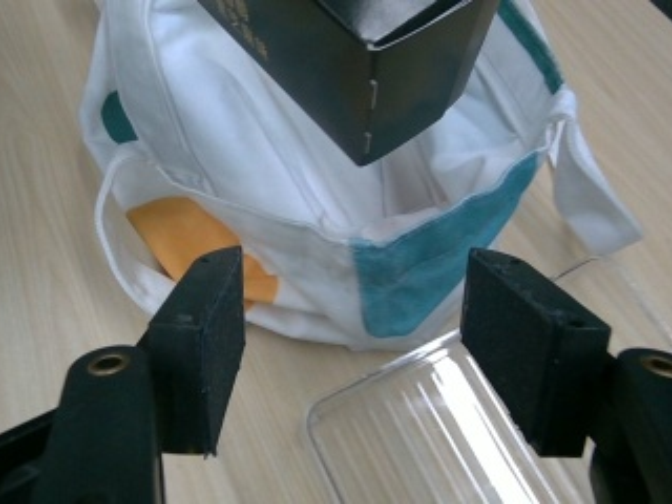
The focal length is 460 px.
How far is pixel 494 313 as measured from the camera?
91mm

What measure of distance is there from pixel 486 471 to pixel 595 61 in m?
0.333

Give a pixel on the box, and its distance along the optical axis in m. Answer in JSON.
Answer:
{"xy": [364, 74], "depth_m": 0.110}

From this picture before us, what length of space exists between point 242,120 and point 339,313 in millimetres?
143

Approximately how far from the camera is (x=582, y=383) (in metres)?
0.073

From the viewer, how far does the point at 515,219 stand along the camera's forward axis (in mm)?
306

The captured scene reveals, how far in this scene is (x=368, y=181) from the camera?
11.91 inches

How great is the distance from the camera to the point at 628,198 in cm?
32.4

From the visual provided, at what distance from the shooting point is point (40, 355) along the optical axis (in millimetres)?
234

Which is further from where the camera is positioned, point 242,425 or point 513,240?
point 513,240

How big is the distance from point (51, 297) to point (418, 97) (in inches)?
9.01

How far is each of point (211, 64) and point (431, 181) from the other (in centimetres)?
17.3

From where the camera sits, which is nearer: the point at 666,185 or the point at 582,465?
the point at 582,465

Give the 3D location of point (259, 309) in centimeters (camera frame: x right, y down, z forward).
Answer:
(-4.0, 3.0, 23.6)

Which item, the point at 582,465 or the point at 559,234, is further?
the point at 559,234

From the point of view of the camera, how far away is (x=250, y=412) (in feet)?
0.772

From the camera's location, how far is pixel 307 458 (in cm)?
23.0

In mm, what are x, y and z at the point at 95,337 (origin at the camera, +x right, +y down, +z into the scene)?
(-131, 46, 242)
